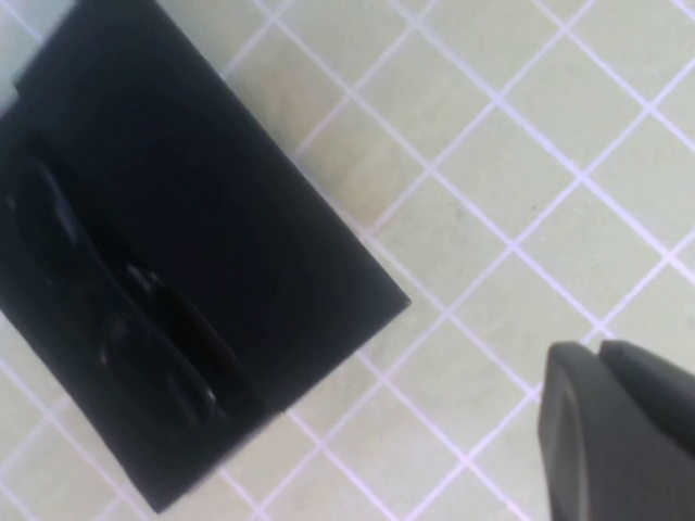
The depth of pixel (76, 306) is 26.8 centimetres.
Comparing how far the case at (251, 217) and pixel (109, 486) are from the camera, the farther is pixel (109, 486).
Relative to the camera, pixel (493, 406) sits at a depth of 28.4 centimetres.
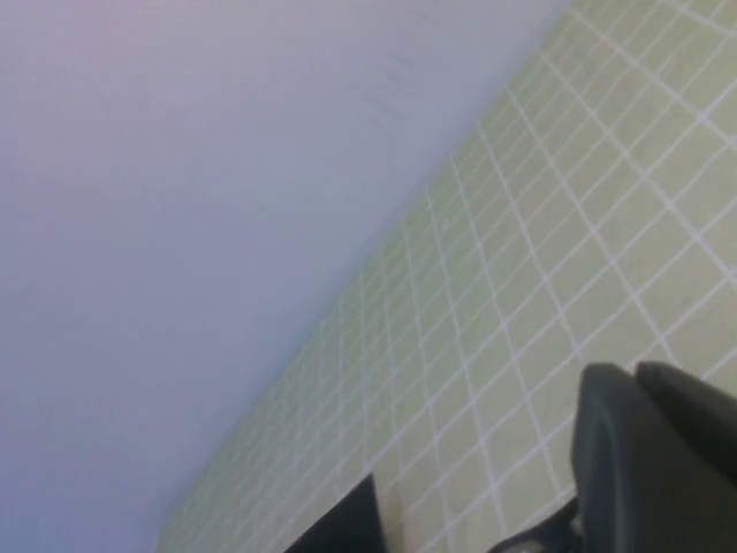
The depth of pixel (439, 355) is 58.7 centimetres.
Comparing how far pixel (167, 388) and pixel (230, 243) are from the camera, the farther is pixel (167, 388).
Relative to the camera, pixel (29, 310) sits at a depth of 86.0 centimetres.
